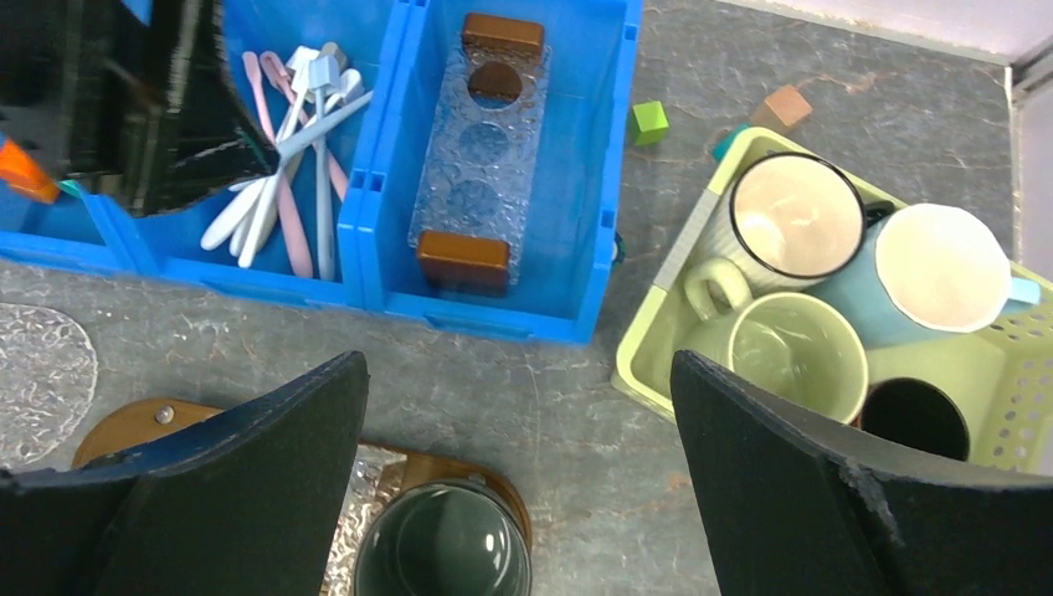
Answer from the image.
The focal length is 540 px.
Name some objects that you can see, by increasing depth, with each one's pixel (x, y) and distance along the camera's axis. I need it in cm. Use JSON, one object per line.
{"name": "light blue mug", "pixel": [920, 272], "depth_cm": 32.2}
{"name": "green mug", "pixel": [447, 537], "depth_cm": 33.6}
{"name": "brown wooden cube", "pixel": [447, 261], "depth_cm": 34.3}
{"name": "black cup", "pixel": [915, 414], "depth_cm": 34.6}
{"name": "white mug", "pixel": [790, 220], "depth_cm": 34.7}
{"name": "brown wooden tray", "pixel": [138, 422], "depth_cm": 35.9}
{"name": "brown wooden cube", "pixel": [482, 30], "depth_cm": 38.4}
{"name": "green mug", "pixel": [797, 348], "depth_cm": 39.5}
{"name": "plastic spoon", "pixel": [297, 246], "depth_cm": 40.2}
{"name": "blue plastic bin", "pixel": [90, 234], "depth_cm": 41.2}
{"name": "light green basket", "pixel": [998, 376], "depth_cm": 42.0}
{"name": "blue plastic bin", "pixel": [559, 294], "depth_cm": 42.0}
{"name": "plastic spoon", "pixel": [277, 75], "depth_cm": 43.0}
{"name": "green cube", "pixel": [648, 123], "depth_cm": 43.8}
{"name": "brown wooden cube", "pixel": [785, 108], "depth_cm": 44.3}

